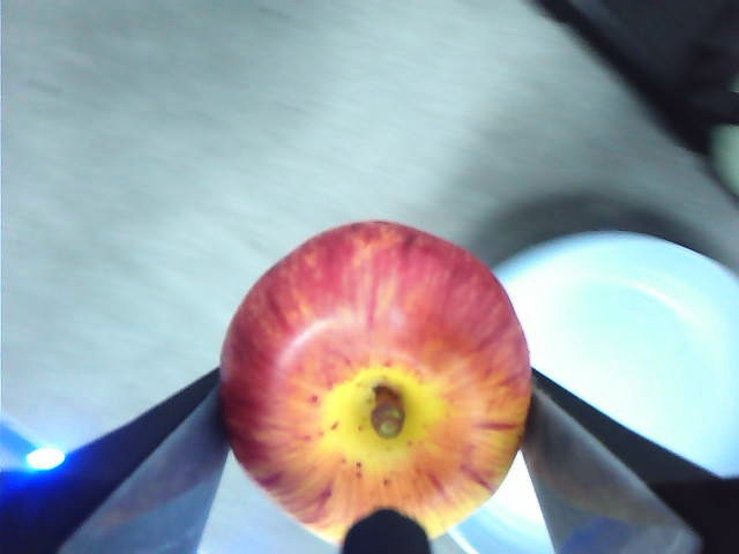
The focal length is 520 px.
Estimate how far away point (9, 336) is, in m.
0.27
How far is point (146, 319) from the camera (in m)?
0.28
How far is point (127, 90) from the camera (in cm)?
26.4
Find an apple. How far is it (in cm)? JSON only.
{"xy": [375, 369], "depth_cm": 10.0}
